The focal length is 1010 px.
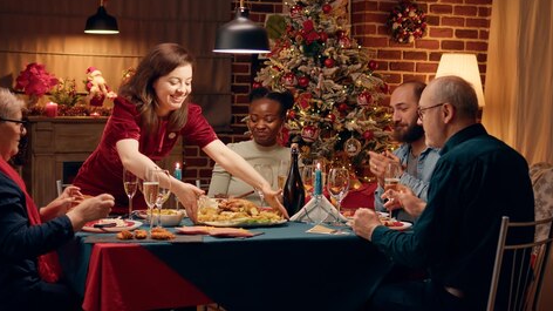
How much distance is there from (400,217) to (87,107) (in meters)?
4.23

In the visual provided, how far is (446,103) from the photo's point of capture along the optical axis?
359cm

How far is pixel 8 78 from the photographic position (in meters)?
7.74

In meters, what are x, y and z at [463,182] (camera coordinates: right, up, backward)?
(0.62, -0.09, -3.38)

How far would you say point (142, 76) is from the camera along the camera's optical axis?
171 inches

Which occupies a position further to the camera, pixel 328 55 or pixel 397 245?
pixel 328 55

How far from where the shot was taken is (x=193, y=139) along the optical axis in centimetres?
474

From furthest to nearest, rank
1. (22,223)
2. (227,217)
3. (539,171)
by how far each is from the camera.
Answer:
1. (539,171)
2. (227,217)
3. (22,223)

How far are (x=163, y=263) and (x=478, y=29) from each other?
189 inches

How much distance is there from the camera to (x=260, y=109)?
5.35 m

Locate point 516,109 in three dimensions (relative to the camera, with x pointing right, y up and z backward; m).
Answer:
(1.64, 0.31, -6.96)

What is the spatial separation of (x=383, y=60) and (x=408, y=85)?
7.90ft

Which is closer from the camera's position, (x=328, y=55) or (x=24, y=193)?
(x=24, y=193)

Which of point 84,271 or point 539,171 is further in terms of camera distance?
point 539,171

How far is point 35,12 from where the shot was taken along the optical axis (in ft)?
25.8

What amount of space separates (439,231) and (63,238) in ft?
4.18

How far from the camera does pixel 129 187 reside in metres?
3.73

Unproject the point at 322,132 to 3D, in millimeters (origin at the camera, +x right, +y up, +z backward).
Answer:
(304, 154, -6627)

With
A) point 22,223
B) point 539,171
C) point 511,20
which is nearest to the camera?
point 22,223

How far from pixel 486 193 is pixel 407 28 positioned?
402cm

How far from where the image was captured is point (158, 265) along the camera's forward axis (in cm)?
344

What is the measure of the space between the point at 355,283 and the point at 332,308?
13 cm

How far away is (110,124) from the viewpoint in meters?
4.29
